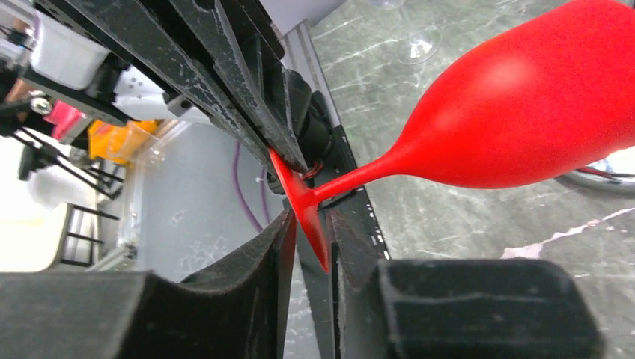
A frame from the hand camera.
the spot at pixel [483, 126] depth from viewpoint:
13.3 centimeters.
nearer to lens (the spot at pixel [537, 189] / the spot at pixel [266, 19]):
The spot at pixel [266, 19].
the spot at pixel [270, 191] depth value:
51.1 centimeters.
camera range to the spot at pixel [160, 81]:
18.0 centimeters.
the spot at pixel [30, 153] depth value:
214.4 centimeters.
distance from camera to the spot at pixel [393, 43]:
48.9 centimeters.
